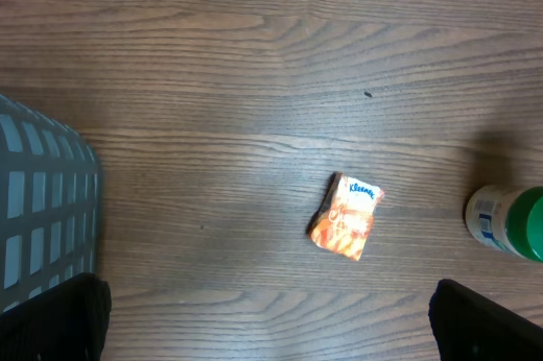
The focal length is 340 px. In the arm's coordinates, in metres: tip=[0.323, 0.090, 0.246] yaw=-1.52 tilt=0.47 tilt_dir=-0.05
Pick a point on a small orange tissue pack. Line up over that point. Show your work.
Small orange tissue pack: at (344, 218)
Where the gripper would land: (253, 209)
Error right in the image ≈ 0.086 m
Error up in the image ≈ -0.005 m
Image right, in the arm's axes = (cos(yaw), sin(yaw)) = (cos(-1.52), sin(-1.52)) = (0.051, -0.999)
Image up, in the arm's axes = (-sin(yaw), cos(yaw)) = (0.999, 0.051)
Move = error right × image right + error up × image up = 0.086 × (0.051, -0.999) + (-0.005) × (0.999, 0.051) = (-0.001, -0.086) m
Target = tip + move = (0.323, 0.090) + (-0.001, -0.086) = (0.322, 0.004) m
Length of the move = √((-0.001)² + (-0.086)²) = 0.086 m
Lined up before the move (within 0.02 m)? 0.086 ≥ 0.02, so no
